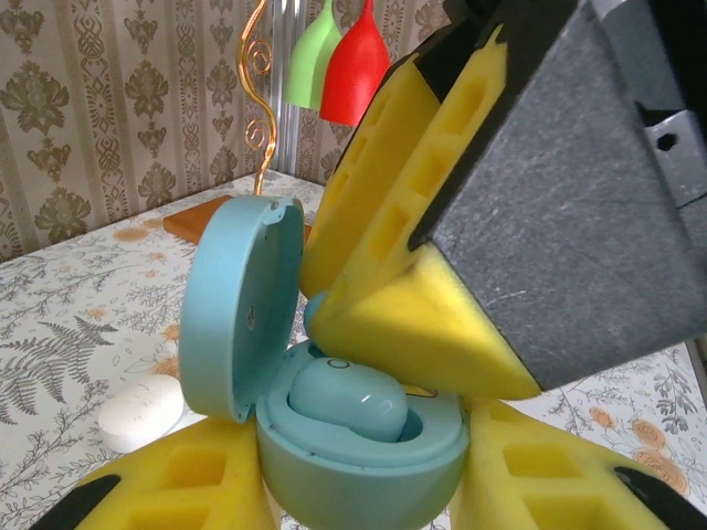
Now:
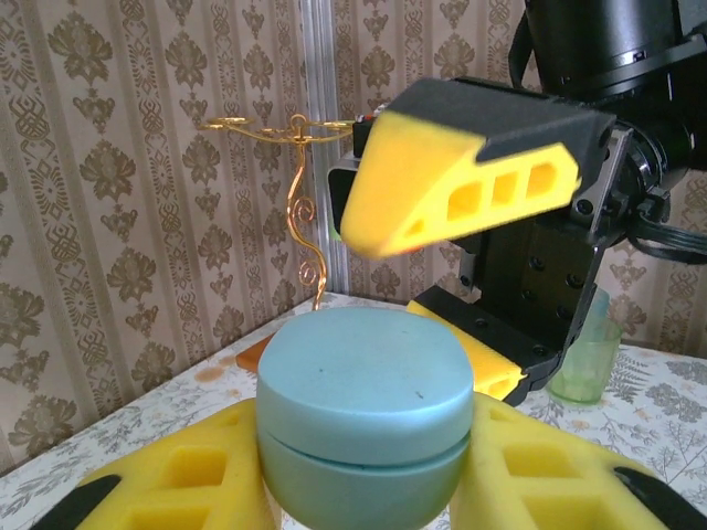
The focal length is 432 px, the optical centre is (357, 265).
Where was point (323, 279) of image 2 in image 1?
[271, 144]
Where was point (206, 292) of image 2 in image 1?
[132, 142]
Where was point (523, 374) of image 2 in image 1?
moved
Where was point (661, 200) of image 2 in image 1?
moved
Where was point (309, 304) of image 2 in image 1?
[251, 179]
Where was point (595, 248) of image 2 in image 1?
moved
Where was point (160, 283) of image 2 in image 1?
[74, 118]
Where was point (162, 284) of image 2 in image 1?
[77, 120]
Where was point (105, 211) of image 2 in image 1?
out of view
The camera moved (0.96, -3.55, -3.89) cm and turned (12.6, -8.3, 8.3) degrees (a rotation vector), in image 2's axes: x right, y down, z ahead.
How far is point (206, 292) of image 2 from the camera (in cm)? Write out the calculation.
Match in image 1: (132, 142)
Lens distortion: small
Without the rotation = (132, 142) rotated by (-12.6, 8.3, -8.3) degrees = (204, 270)
Disparity in y = 270 - 292 = -22 px
Pixels from centre = 270 - 265 = 5 px
Depth = (focal length * move down - pixels from centre * move ahead) / disparity = (432 * (-3.55) - 5 * (-3.89)) / (-22) = (-1533.6 - (-19.45)) / (-22) = -1514.15 / (-22) = 68.8 cm
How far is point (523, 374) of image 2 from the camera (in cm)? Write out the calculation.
Match in image 1: it moved, so can't triangulate
Depth ≈ 16.6 cm
